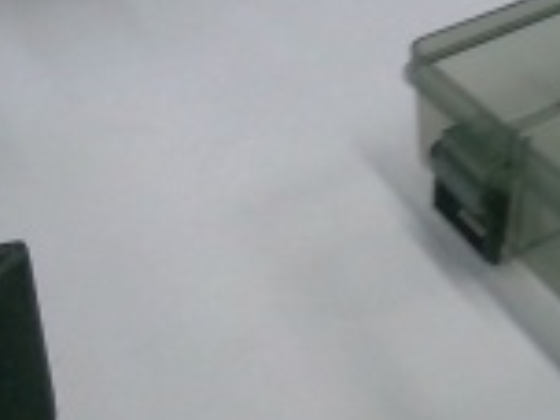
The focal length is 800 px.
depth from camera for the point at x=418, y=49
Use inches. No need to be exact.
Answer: roughly 9 inches
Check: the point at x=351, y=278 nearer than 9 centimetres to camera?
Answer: no
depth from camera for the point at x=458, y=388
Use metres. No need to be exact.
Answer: roughly 0.19 metres
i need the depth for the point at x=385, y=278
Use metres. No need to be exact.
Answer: roughly 0.22 metres
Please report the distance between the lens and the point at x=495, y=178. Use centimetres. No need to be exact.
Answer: roughly 19 centimetres
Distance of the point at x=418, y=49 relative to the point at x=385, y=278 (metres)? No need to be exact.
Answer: roughly 0.06 metres
